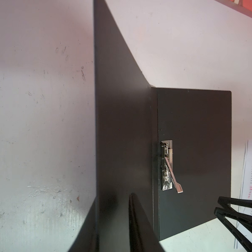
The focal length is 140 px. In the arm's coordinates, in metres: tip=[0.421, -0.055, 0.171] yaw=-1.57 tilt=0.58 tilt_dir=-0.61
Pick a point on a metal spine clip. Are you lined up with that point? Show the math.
Metal spine clip: pixel (167, 168)
Where the gripper would land: (80, 156)
Error right in the image ≈ 0.185 m
Error up in the image ≈ -0.039 m
Image right, in the arm's axes = (cos(yaw), sin(yaw)) = (cos(-1.57), sin(-1.57)) = (0.001, -1.000)
Image up, in the arm's axes = (-sin(yaw), cos(yaw)) = (1.000, 0.001)
Move = error right × image right + error up × image up = 0.185 × (0.001, -1.000) + (-0.039) × (1.000, 0.001) = (-0.039, -0.185) m
Goal = tip + move = (0.421, -0.055) + (-0.039, -0.185) = (0.382, -0.240) m
Length of the move = √((-0.039)² + (-0.185)²) = 0.189 m
Lined up (within 0.02 m)? 0.189 ≥ 0.02, so no
